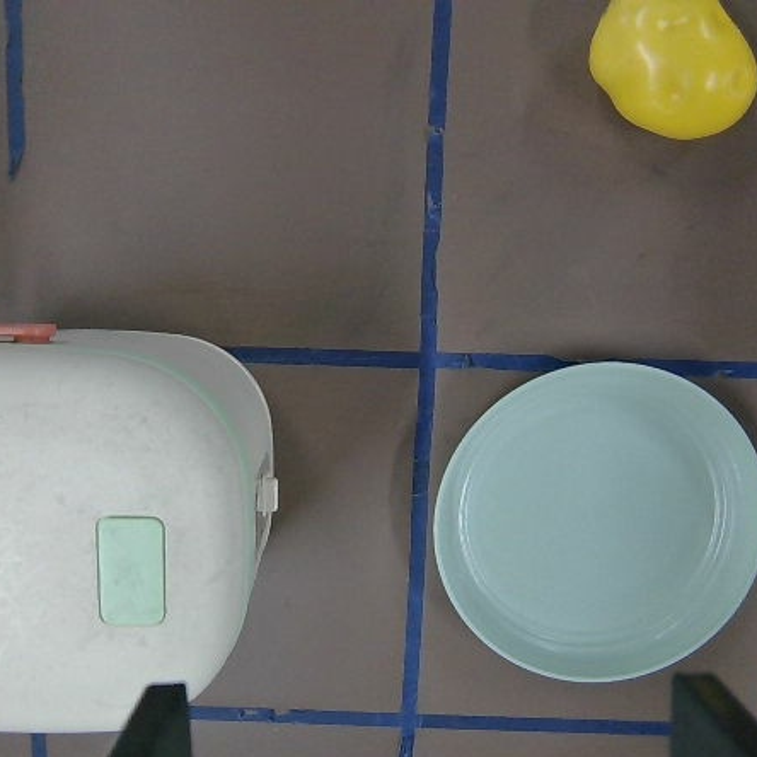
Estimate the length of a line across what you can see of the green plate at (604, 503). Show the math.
Actual size ≈ 20.1 cm
Opposite edges: (601, 364), (601, 681)
Size in the image = 681 − 364 = 317 px
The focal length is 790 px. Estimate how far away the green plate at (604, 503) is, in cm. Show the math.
Distance from the camera = focal length × actual size ÷ size in the image = 790 × 20.1 ÷ 317 = 50.1 cm
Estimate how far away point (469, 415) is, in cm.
48.8
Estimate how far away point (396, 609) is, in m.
0.510
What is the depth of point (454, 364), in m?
0.482
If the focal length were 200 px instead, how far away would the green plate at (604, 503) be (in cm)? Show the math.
Distance from the camera = focal length × actual size ÷ size in the image = 200 × 20.1 ÷ 317 = 12.7 cm
